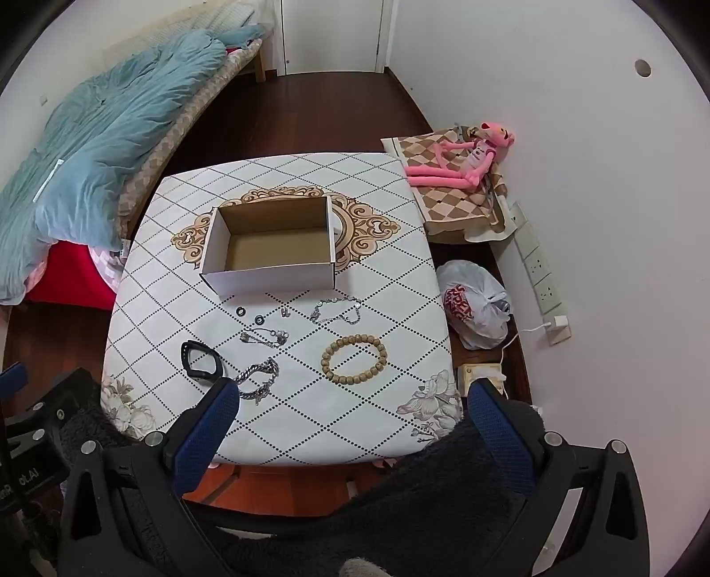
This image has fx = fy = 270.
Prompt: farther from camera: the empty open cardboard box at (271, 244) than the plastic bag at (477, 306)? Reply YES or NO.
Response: NO

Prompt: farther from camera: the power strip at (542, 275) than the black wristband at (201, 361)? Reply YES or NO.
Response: YES

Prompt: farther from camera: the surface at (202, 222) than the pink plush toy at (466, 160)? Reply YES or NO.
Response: NO

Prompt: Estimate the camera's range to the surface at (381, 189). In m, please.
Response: ~0.487 m

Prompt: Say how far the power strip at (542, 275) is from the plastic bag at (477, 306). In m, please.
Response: ~0.217 m

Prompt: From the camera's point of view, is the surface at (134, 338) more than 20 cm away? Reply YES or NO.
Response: YES

